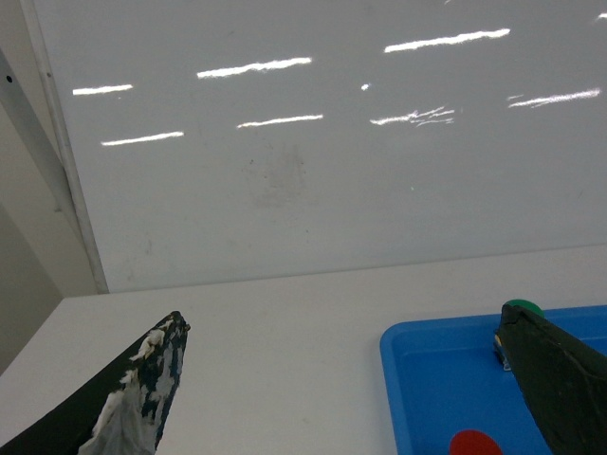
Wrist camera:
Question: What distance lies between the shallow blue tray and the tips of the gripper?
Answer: 15.0 in

